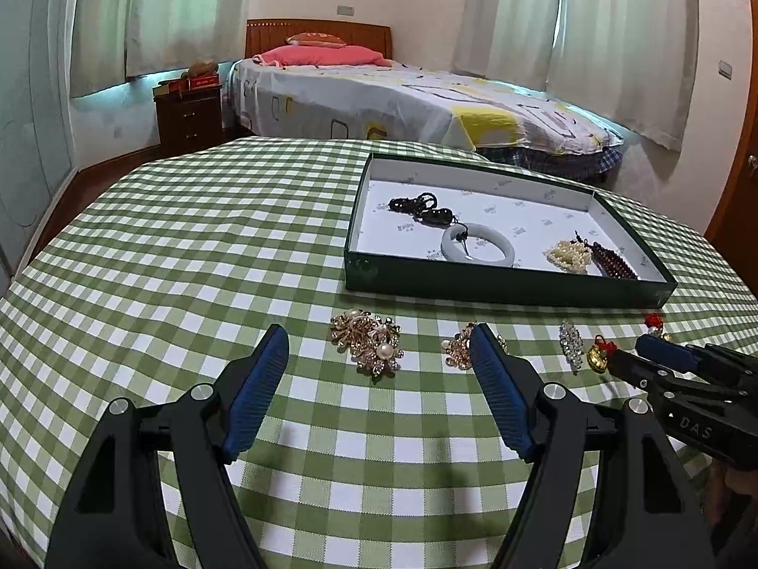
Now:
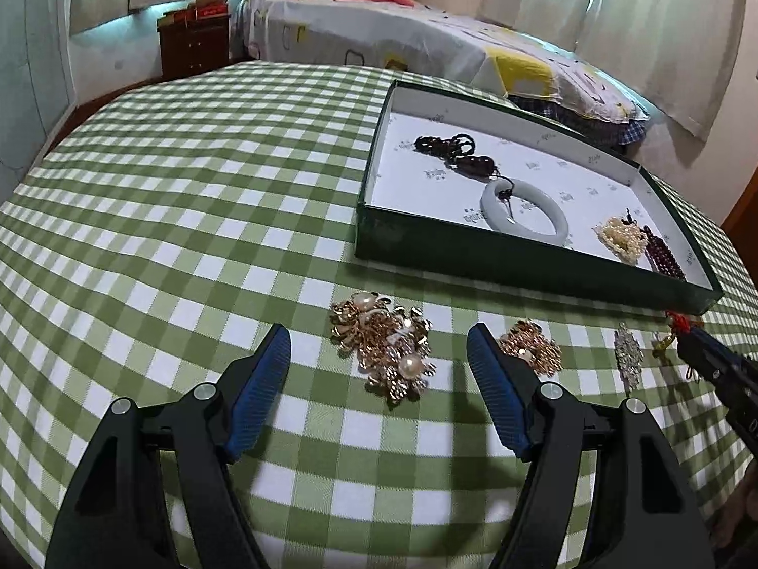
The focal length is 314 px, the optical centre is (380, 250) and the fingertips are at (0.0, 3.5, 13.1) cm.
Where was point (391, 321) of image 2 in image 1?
[370, 323]
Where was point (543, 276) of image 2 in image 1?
[492, 291]
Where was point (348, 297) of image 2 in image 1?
[342, 313]
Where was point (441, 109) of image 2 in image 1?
[411, 173]
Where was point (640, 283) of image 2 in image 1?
[585, 288]
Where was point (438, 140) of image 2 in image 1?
[407, 200]
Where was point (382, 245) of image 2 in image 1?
[364, 279]
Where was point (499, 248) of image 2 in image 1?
[455, 274]
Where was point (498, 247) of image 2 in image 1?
[454, 274]
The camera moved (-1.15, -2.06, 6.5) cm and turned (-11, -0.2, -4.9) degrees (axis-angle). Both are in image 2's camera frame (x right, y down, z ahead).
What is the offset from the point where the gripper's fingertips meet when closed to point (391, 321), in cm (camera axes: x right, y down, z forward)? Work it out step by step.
Match in image 1: (370, 323)
Lens distortion: small
Without the rotation = (370, 323) rotated by (11, 0.2, 4.9) degrees = (368, 260)
Disparity in y = 260 - 321 = -61 px
Pixels from centre = 260 - 250 = 10 px
Depth = (focal length * move down - pixels from centre * move ahead) / disparity = (314 * (-2.06) - 10 * 6.5) / (-61) = (-646.84 - 65) / (-61) = -711.84 / (-61) = 11.7 cm
Right of the camera = (x - centre x) * depth / focal length = (391 - 380) * 11.7 / 314 = 0.4 cm
Down from the camera = (y - centre y) * depth / focal length = (321 - 250) * 11.7 / 314 = 2.6 cm
Offset = (right, down, depth) - fingertips = (0.4, 2.6, 11.7) - (0.0, 3.5, 13.1) = (0.4, -0.9, -1.4) cm
Between the fingers? maybe
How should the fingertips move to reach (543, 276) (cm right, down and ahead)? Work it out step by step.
Match in image 1: (492, 291)
Lens distortion: too large to triangulate
Depth: about 15.3 cm
Right of the camera: about 8.9 cm
Down from the camera: about 1.4 cm
Offset = (right, down, depth) - fingertips = (8.9, 1.4, 15.3) - (0.0, 3.5, 13.1) = (8.9, -2.1, 2.2) cm
Between the fingers? no
